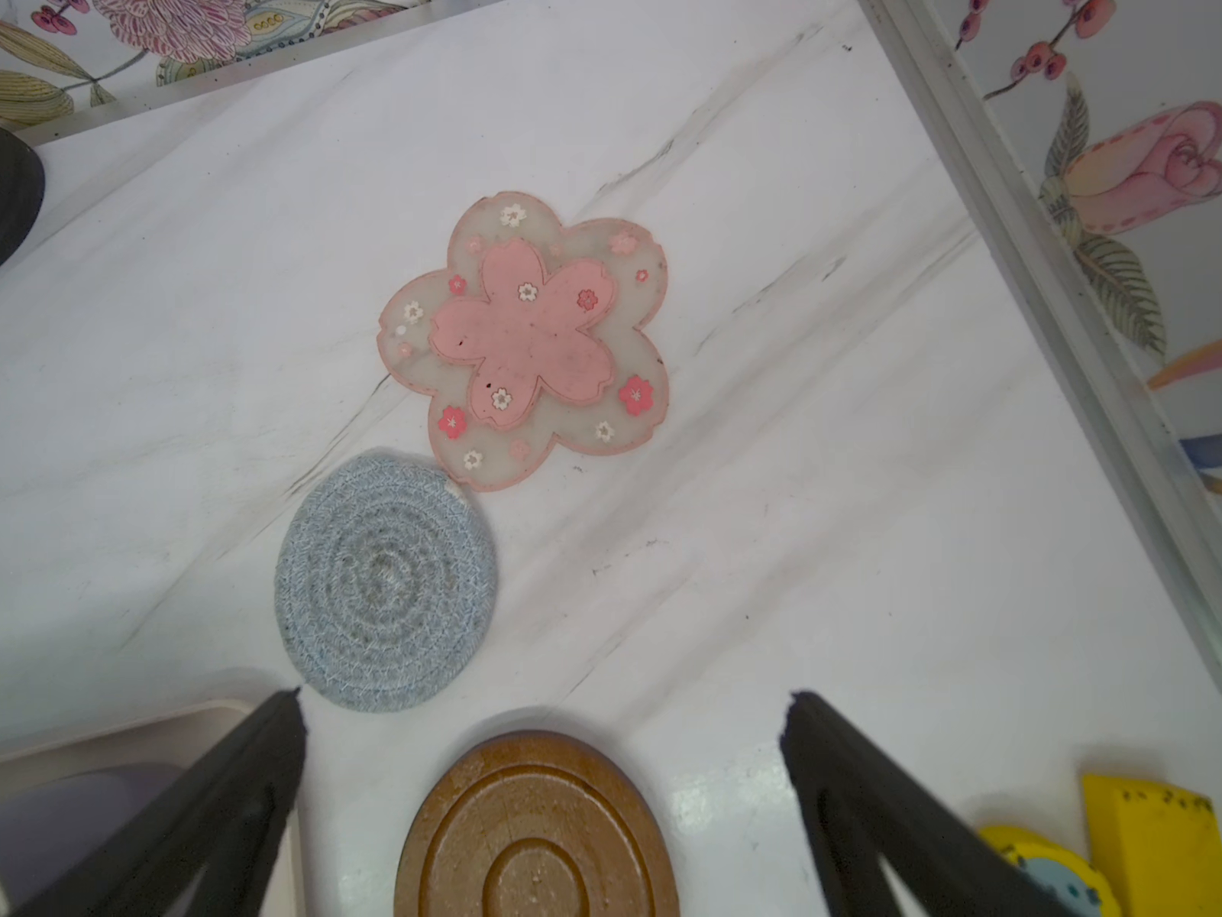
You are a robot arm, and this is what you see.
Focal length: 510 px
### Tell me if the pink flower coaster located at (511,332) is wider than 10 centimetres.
yes

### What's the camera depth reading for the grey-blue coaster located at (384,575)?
24.0 centimetres

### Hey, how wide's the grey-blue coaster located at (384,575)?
10.7 centimetres

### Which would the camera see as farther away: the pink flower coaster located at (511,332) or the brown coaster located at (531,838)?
the pink flower coaster

